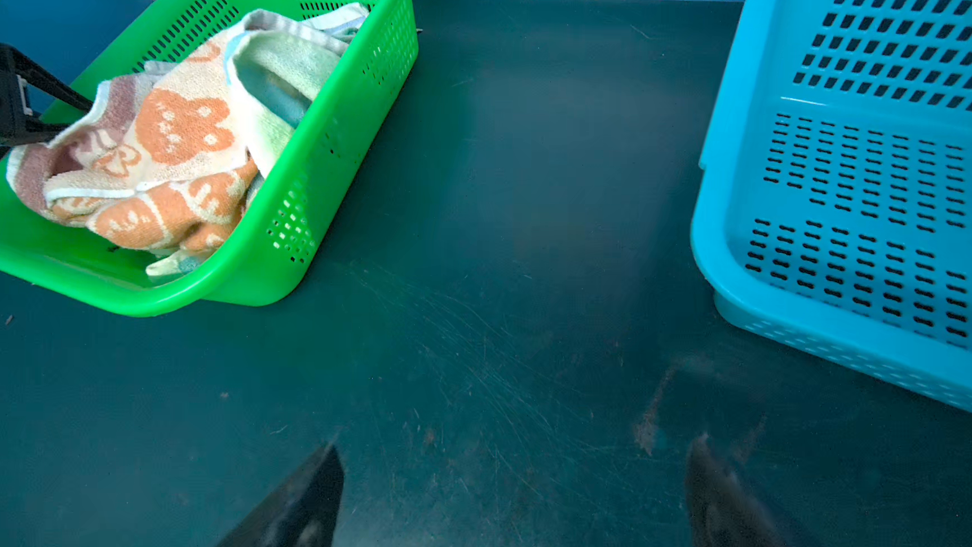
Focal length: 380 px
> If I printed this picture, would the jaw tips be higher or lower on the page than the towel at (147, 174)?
Lower
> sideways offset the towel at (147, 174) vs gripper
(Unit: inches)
10.7 to the left
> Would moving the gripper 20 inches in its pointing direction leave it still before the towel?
No
